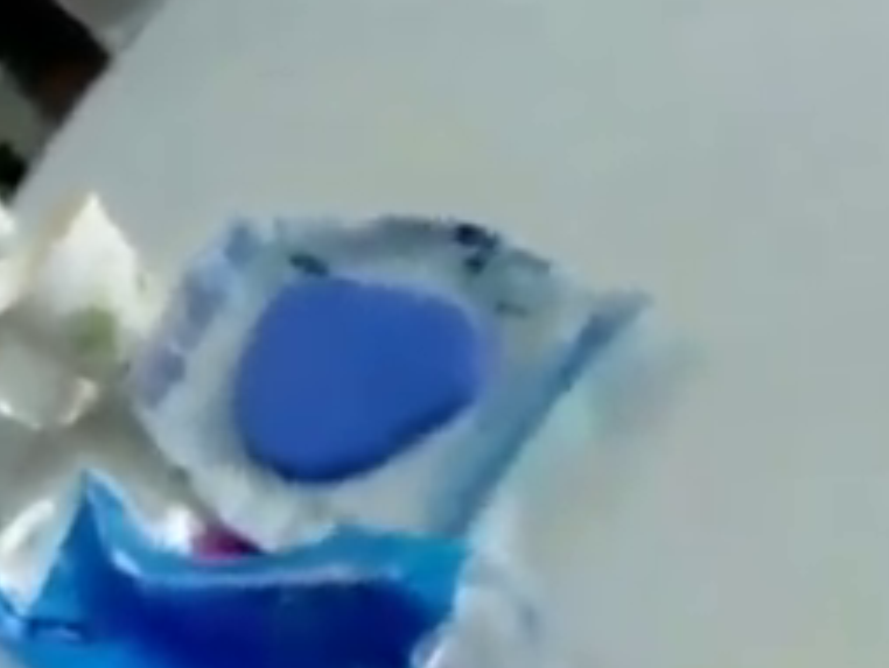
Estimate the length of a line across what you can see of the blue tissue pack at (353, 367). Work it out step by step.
Real span ~ 13.3 cm
Edge pixels: (229, 528), (465, 223)
Span in pixels = sqrt((465 - 229)**2 + (528 - 223)**2) = 386 px
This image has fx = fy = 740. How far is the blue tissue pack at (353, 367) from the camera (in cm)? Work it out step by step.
Depth = focal length * real span / span in pixels = 740 * 13.3 / 386 = 25.5 cm
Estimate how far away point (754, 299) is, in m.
0.192
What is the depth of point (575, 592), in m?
0.173
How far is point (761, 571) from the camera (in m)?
0.151
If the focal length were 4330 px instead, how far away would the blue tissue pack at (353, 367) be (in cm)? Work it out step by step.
Depth = focal length * real span / span in pixels = 4330 * 13.3 / 386 = 149.2 cm
